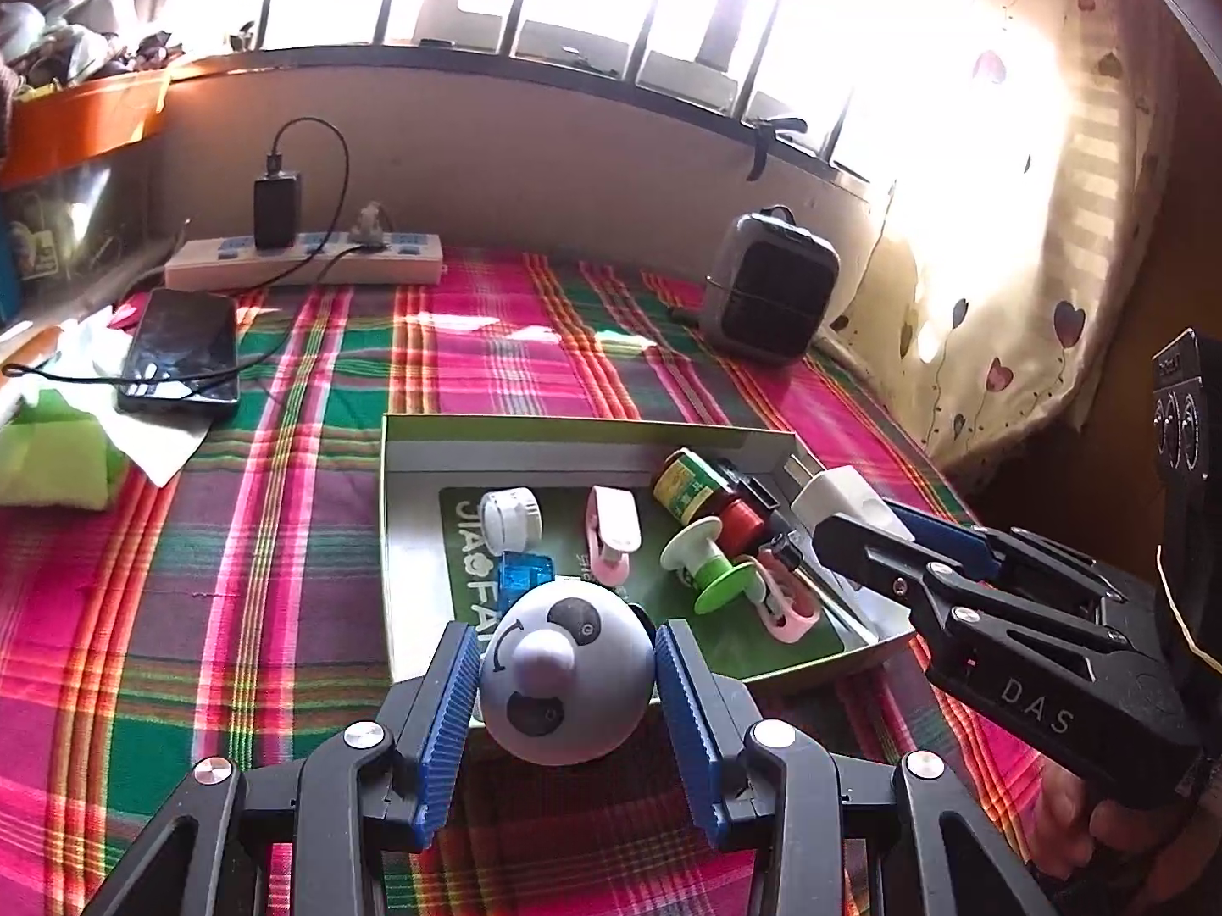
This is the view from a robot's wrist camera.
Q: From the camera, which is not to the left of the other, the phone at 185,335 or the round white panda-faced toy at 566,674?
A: The round white panda-faced toy.
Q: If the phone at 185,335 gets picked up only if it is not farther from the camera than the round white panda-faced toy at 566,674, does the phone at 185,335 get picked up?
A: No.
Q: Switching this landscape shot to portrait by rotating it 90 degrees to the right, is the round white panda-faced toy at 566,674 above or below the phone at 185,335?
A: Below.
